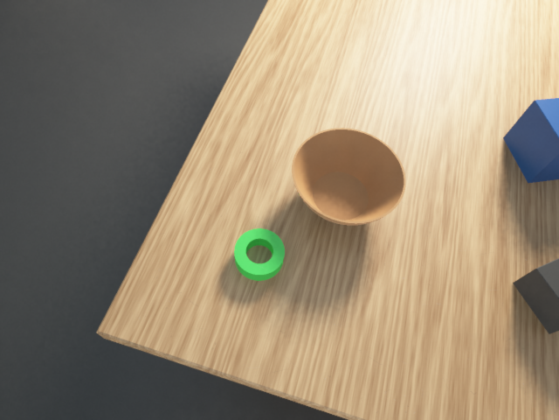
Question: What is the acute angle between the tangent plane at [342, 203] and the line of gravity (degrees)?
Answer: ~90°

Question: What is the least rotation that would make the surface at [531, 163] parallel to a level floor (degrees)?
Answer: ~90°

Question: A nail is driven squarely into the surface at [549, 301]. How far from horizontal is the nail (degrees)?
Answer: ~0°

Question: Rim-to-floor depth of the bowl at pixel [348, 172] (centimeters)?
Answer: ~5.2 cm

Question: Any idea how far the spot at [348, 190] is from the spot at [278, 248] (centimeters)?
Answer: ~13.3 cm

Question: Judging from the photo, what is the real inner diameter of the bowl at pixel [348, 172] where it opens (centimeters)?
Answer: ~13.4 cm

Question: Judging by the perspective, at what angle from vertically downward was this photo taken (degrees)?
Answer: ~30°

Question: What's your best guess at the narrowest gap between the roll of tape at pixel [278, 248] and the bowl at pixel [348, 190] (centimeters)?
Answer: ~5.0 cm

